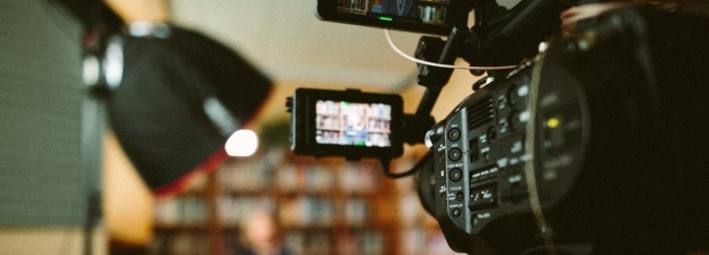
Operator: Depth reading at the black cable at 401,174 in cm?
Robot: 63.0 centimetres
